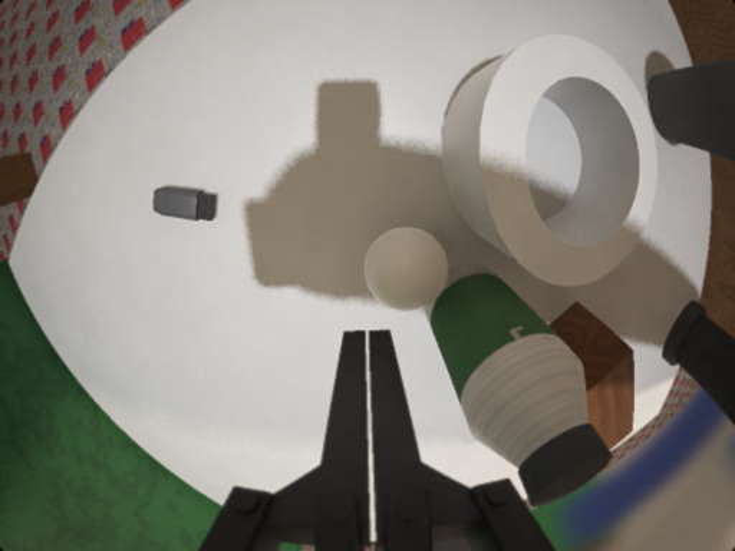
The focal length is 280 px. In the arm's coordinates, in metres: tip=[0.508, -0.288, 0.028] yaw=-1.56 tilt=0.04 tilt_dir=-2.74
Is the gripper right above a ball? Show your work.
Ball: at (405, 269)
Where the gripper would land: (363, 266)
Offset right in the image ~ 0.017 m
Offset up in the image ~ 0.013 m
Image right, in the arm's axes = (cos(yaw), sin(yaw)) = (cos(-1.56), sin(-1.56)) = (0.011, -1.000)
Image up, in the arm's axes = (-sin(yaw), cos(yaw)) = (1.000, 0.011)
Move = offset right * image right + offset up * image up = 0.017 * (0.011, -1.000) + 0.013 * (1.000, 0.011) = (0.013, -0.017) m
New position = tip + move = (0.508, -0.288) + (0.013, -0.017) = (0.521, -0.305) m
Length of the move = sqrt(0.013**2 + (-0.017)**2) = 0.021 m
Lined up (within 0.02 m)? 0.021 >= 0.02, so no
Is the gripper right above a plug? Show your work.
Plug: at (184, 204)
Where the gripper would land: (363, 266)
Offset right in the image ~ -0.095 m
Offset up in the image ~ 0.043 m
Image right, in the arm's axes = (cos(yaw), sin(yaw)) = (cos(-1.56), sin(-1.56)) = (0.011, -1.000)
Image up, in the arm's axes = (-sin(yaw), cos(yaw)) = (1.000, 0.011)
Move = offset right * image right + offset up * image up = -0.095 * (0.011, -1.000) + 0.043 * (1.000, 0.011) = (0.042, 0.095) m
New position = tip + move = (0.508, -0.288) + (0.042, 0.095) = (0.550, -0.193) m
Length of the move = sqrt(0.042**2 + 0.095**2) = 0.104 m
Lined up (within 0.02 m)? 0.104 >= 0.02, so no
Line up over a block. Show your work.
Block: at (602, 370)
Where the gripper would land: (363, 266)
Offset right in the image ~ 0.138 m
Offset up in the image ~ -0.045 m
Image right, in the arm's axes = (cos(yaw), sin(yaw)) = (cos(-1.56), sin(-1.56)) = (0.011, -1.000)
Image up, in the arm's axes = (-sin(yaw), cos(yaw)) = (1.000, 0.011)
Move = offset right * image right + offset up * image up = 0.138 * (0.011, -1.000) + (-0.045) * (1.000, 0.011) = (-0.043, -0.138) m
New position = tip + move = (0.508, -0.288) + (-0.043, -0.138) = (0.465, -0.426) m
Length of the move = sqrt((-0.043)**2 + (-0.138)**2) = 0.145 m
Lined up to begin with (within 0.02 m)? 0.145 >= 0.02, so no
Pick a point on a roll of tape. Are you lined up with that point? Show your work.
Roll of tape: at (605, 149)
Where the gripper would land: (363, 266)
Offset right in the image ~ 0.134 m
Offset up in the image ~ 0.076 m
Image right, in the arm's axes = (cos(yaw), sin(yaw)) = (cos(-1.56), sin(-1.56)) = (0.011, -1.000)
Image up, in the arm's axes = (-sin(yaw), cos(yaw)) = (1.000, 0.011)
Move = offset right * image right + offset up * image up = 0.134 * (0.011, -1.000) + 0.076 * (1.000, 0.011) = (0.077, -0.133) m
New position = tip + move = (0.508, -0.288) + (0.077, -0.133) = (0.585, -0.421) m
Length of the move = sqrt(0.077**2 + (-0.133)**2) = 0.154 m
Lined up (within 0.02 m)? 0.154 >= 0.02, so no
